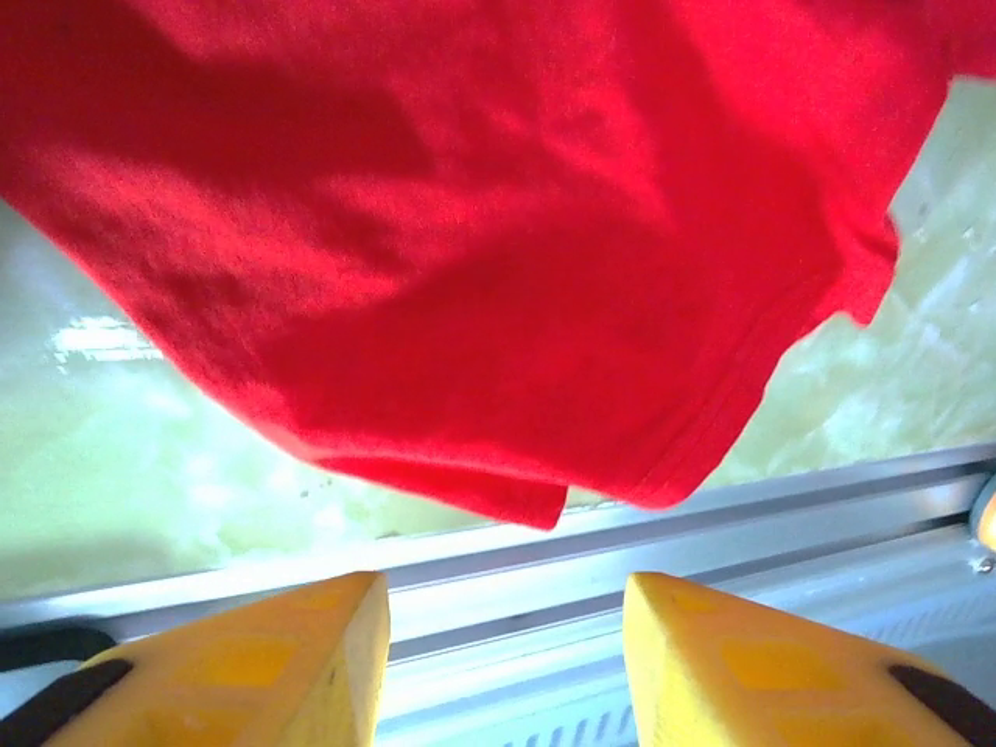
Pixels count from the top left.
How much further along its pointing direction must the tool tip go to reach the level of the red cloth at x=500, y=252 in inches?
2.7
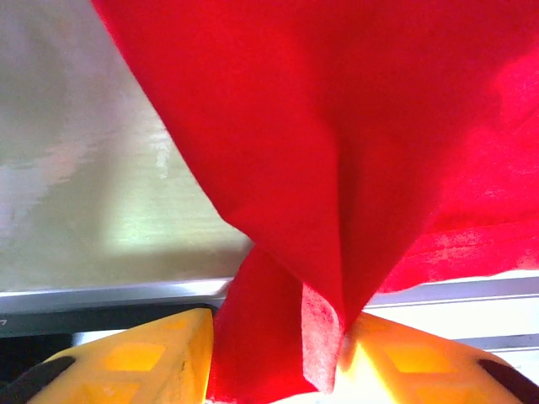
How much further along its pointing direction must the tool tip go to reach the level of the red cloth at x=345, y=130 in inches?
0.6
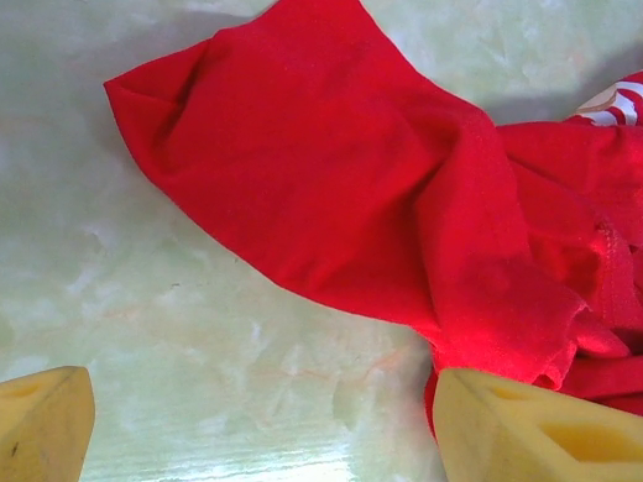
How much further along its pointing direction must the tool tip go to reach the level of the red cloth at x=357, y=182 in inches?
3.5
